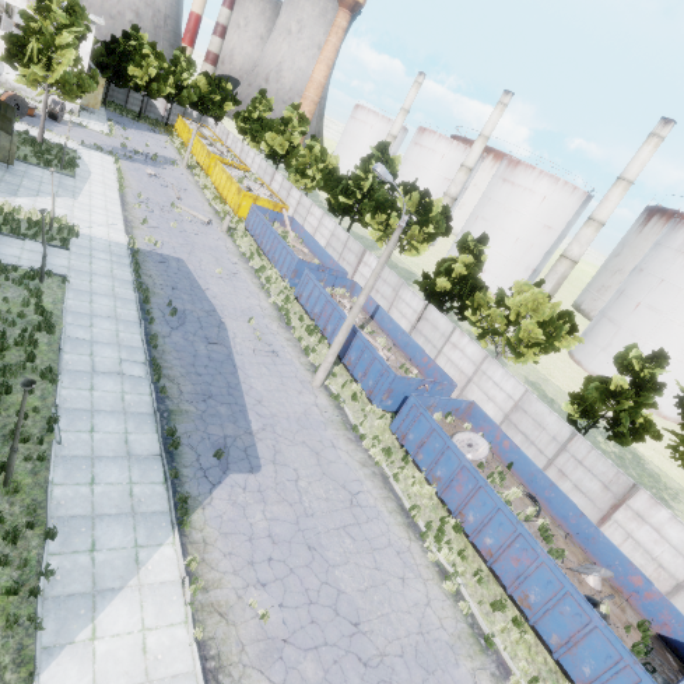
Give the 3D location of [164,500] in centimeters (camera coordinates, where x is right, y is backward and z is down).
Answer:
(-513, -1256, 451)

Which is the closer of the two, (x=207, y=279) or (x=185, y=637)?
(x=185, y=637)

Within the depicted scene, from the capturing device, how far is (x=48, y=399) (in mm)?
13463

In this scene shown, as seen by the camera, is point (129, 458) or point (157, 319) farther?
point (157, 319)

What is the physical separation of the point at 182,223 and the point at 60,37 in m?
15.4

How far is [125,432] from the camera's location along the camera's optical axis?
45.4 feet

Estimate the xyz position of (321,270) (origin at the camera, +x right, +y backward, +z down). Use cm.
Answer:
(-165, -3202, -519)

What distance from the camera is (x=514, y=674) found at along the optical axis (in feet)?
44.3

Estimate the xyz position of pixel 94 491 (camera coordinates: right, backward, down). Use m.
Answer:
(-6.74, -11.70, 4.04)

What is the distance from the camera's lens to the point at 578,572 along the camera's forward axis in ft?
54.1

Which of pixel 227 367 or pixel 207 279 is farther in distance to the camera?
pixel 207 279

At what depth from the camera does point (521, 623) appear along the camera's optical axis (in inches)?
590

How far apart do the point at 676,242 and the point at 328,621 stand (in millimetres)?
50920

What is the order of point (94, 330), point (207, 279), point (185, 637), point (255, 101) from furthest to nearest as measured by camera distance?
1. point (255, 101)
2. point (207, 279)
3. point (94, 330)
4. point (185, 637)

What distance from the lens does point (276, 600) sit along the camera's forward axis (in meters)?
11.7

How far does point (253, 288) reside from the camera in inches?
1130

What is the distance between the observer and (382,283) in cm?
3421

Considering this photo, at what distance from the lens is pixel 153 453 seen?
13.6 metres

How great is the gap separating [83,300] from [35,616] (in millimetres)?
13615

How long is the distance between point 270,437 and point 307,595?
6.03 meters

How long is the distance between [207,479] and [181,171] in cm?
4310

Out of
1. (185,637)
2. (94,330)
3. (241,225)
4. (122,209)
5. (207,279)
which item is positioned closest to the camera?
(185,637)

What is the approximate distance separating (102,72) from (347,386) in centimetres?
6092
